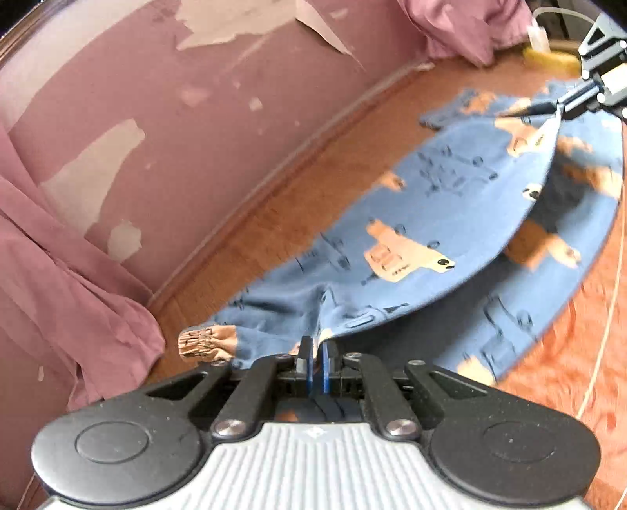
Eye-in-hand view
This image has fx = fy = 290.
Of pixel [428, 390] and pixel [156, 86], the one sitting further away is pixel [156, 86].
The distance between the lens and pixel [335, 194] is 36.2 centimeters.
From the lens, pixel [165, 334] is about 35.7 centimeters away.
Between pixel [332, 48] and pixel [135, 318], the object deeper in the scene is pixel [332, 48].
Pixel [307, 182] is at a depth of 42.6 centimeters.
The estimated distance from pixel [335, 194] to pixel [165, 334] is 29.9 centimeters.
